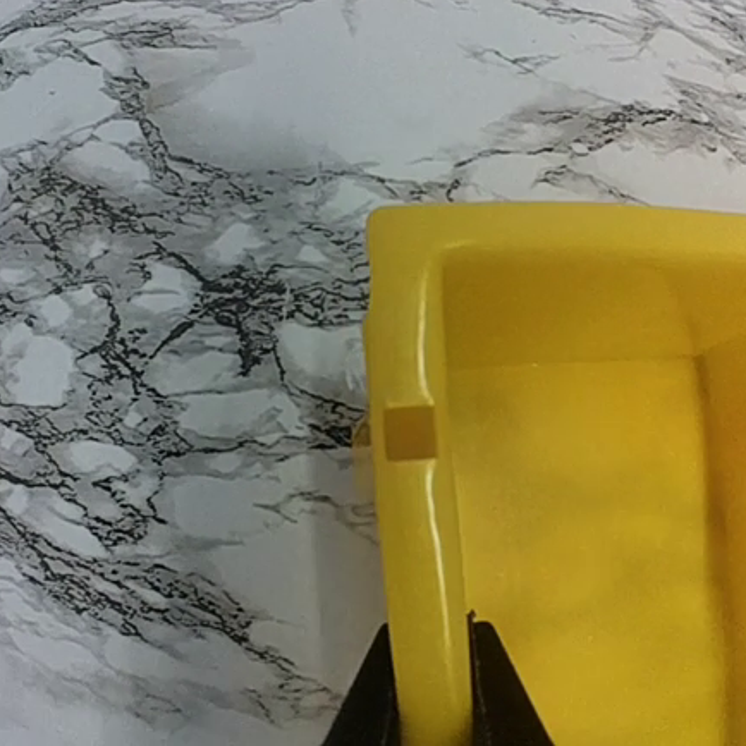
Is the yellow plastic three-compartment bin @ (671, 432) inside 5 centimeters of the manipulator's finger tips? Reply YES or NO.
NO

